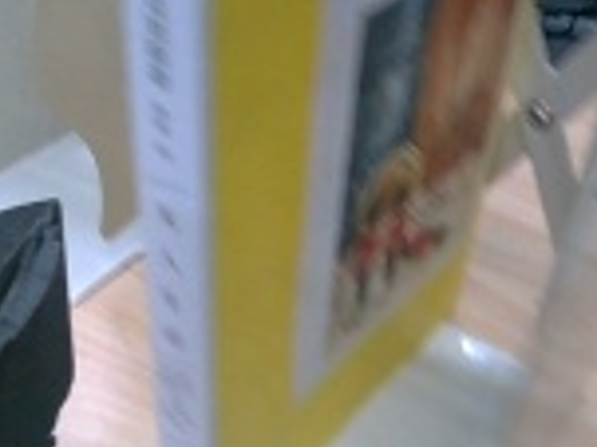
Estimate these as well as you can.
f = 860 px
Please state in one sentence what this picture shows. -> The picture is a blurry close-up of a yellow book with a white spine and a framed illustration on its cover, with a wood-patterned surface behind it.
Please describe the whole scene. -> A book with a yellow cover and a pale spine stands prominently in the foreground, and the image is noticeably blurred. A dark object is visible at the left edge, and pale, crossing bar-like parts joined by a metal fastener appear on the right. A light wood-patterned surface can be seen in the background.
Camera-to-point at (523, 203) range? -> About 38.5 cm
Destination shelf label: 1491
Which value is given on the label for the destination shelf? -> The value is 1491.
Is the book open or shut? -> The book is shut.
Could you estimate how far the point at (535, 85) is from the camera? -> About 26.5 cm
